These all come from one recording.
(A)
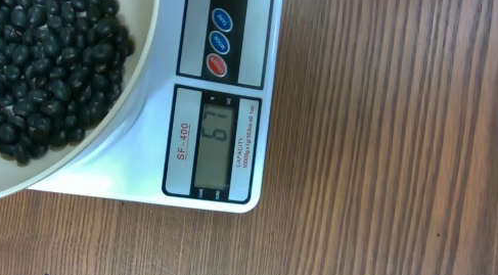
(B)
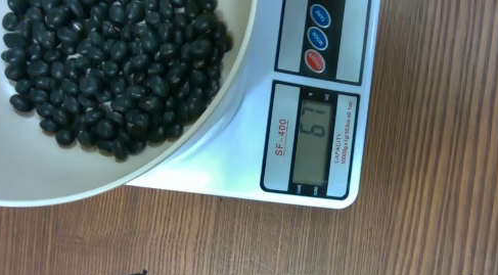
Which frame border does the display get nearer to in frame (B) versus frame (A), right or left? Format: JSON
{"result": "right"}
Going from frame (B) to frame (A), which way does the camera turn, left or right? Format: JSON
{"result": "right"}
